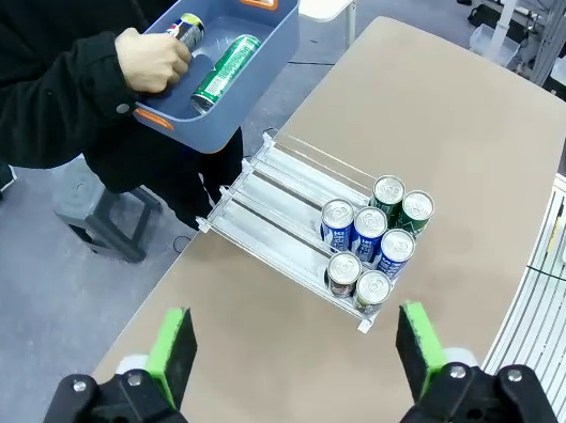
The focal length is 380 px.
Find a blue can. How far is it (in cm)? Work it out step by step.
Pixel: (336, 212)
Edges: (321, 222), (352, 226)
Apparent span = √((352 − 321)² + (226 − 222)²) = 31 px
True span ≈ 4.9 cm
Distance = focal length × true span / apparent span = 380 × 4.9 / 31 = 60.1 cm
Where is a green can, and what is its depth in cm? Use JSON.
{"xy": [234, 59], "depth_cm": 52.7}
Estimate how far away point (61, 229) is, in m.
1.77
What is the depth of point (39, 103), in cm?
43.8
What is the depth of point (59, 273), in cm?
166.0
